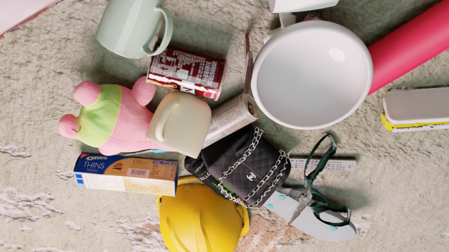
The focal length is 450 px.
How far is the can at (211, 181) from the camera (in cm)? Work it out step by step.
Edges: (184, 158), (237, 195)
True size parallel to the image plane ≈ 13.2 cm
Size in the image = √((237 − 184)² + (195 − 158)²) = 65 px
Depth = focal length × true size / size in the image = 450 × 13.2 / 65 = 91.4 cm
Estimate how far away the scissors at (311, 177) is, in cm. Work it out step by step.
Edges: (330, 133), (324, 223)
True size parallel to the image plane ≈ 18.0 cm
Size in the image = √((330 − 324)² + (223 − 133)²) = 90 px
Depth = focal length × true size / size in the image = 450 × 18.0 / 90 = 90.0 cm
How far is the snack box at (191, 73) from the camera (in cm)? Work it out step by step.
Edges: (150, 62), (223, 80)
True size parallel to the image plane ≈ 12.3 cm
Size in the image = √((223 − 150)² + (80 − 62)²) = 75 px
Depth = focal length × true size / size in the image = 450 × 12.3 / 75 = 73.8 cm
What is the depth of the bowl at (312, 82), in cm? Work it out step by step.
Edges: (252, 76), (372, 76)
True size parallel to the image plane ≈ 18.2 cm
Size in the image = 372 − 252 = 120 px
Depth = focal length × true size / size in the image = 450 × 18.2 / 120 = 68.2 cm
